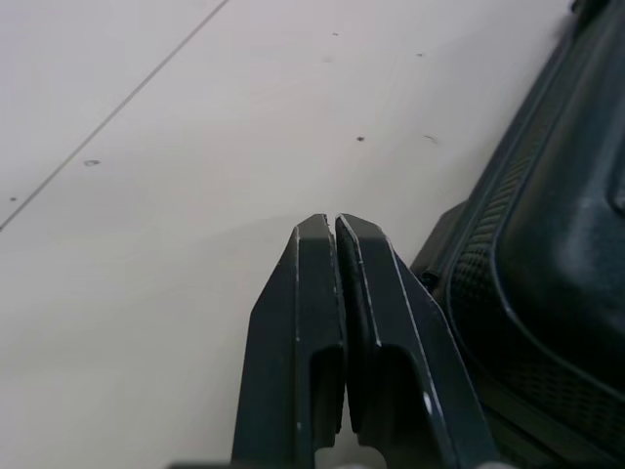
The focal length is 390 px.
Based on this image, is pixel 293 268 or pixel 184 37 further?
pixel 184 37

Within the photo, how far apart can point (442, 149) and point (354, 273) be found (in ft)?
0.265

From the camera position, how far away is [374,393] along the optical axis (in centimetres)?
6.1

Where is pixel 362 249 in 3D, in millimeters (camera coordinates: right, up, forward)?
(9, -3, 72)

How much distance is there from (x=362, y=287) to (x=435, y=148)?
0.083m

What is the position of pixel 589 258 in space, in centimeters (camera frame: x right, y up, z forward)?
(4.7, -0.4, 6.4)

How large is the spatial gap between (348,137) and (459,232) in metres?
0.061

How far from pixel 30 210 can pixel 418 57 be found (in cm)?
15.6

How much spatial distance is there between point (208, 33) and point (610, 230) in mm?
171

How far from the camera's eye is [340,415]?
0.209 feet

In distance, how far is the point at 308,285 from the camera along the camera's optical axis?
64mm

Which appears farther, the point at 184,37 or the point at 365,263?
the point at 184,37

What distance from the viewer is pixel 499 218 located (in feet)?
0.262

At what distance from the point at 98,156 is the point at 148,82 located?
4.1cm

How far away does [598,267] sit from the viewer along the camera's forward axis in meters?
0.064

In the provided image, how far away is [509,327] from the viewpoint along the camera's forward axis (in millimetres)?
69

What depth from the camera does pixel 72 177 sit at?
132mm

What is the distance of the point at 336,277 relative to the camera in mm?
66

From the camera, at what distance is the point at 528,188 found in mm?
79

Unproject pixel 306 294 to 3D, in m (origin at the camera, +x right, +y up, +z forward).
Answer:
(-0.001, -0.010, 0.062)
